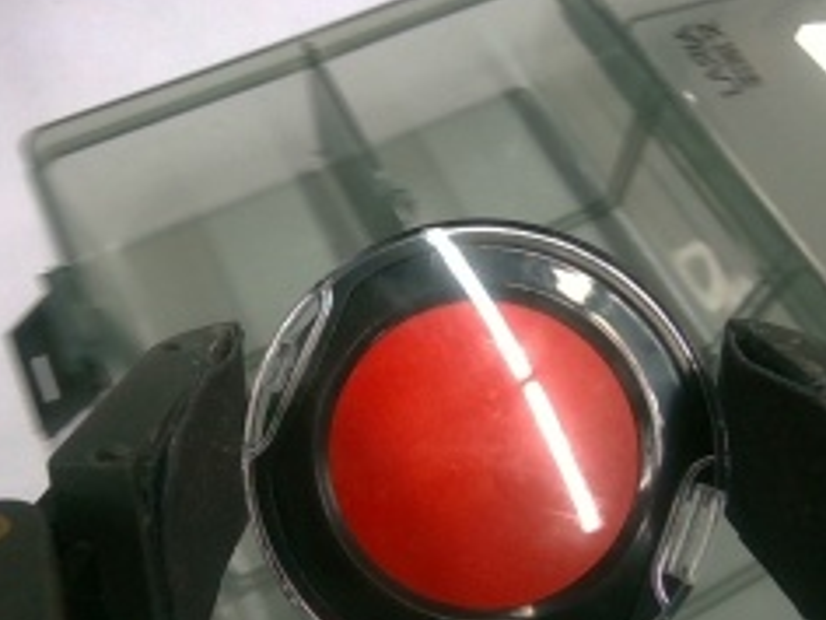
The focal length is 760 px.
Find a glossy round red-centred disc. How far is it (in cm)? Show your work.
Location: (484, 457)
Opposite edges: (330, 457), (638, 457)
Size in the image = 638 - 330 = 308 px
True size ~ 3.6 cm
Distance from the camera = focal length * true size / size in the image = 760 * 3.6 / 308 = 8.9 cm
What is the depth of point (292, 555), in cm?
8.9
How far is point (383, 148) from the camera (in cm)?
21.0
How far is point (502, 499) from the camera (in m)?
0.088
